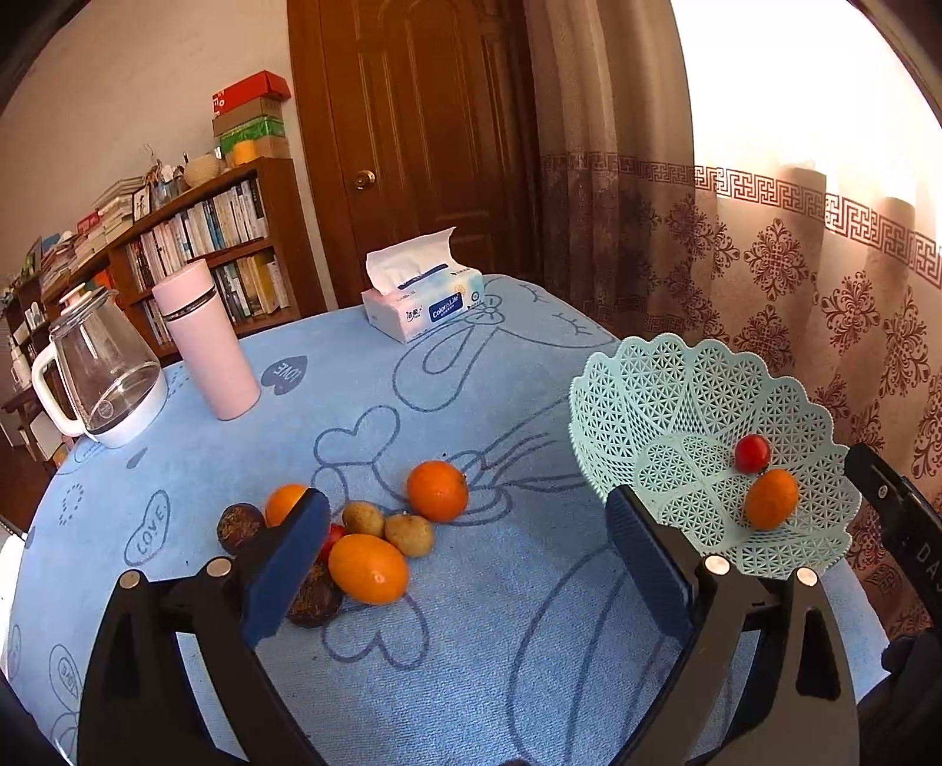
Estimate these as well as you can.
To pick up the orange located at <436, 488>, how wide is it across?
3.6 centimeters
